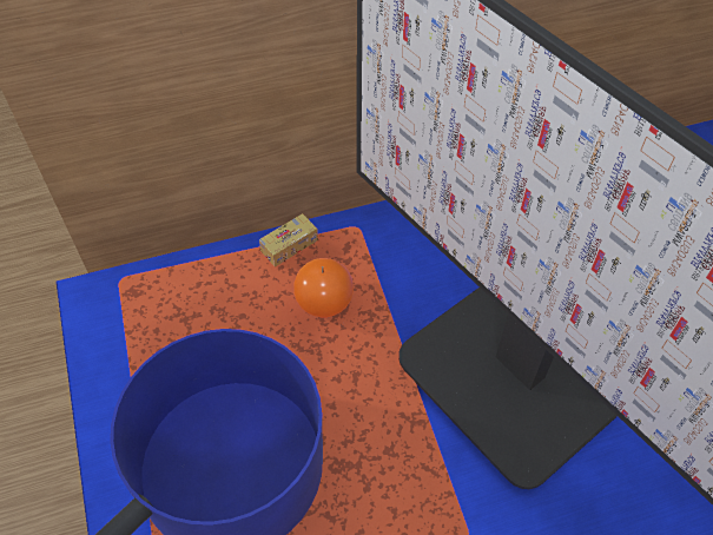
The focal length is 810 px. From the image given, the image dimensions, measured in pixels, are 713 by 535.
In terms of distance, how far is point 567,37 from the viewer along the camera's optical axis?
4.171 feet

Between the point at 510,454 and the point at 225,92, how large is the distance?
2.083 ft

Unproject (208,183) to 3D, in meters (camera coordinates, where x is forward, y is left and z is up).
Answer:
(1.286, 0.235, 0.134)

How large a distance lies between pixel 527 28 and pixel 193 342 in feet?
1.51

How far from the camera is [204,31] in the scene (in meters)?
1.05

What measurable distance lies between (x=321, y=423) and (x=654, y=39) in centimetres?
94.1

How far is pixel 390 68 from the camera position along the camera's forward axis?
766mm

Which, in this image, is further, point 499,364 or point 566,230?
point 499,364

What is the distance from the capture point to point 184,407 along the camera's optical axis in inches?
35.68

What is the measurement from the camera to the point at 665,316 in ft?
2.08

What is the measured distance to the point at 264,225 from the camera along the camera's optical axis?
141.6 centimetres

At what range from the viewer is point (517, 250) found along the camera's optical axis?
2.482ft

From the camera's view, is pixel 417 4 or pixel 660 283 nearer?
pixel 660 283

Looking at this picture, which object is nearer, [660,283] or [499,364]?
[660,283]

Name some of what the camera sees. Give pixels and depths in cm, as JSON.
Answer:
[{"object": "pot", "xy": [209, 451], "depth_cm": 87.7}, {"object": "box", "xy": [289, 239], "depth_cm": 101.1}, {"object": "monitor", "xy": [592, 250], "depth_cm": 66.5}]

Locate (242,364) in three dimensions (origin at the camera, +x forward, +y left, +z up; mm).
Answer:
(888, 125, -106)

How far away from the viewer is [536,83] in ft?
2.00

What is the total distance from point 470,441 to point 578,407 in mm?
127
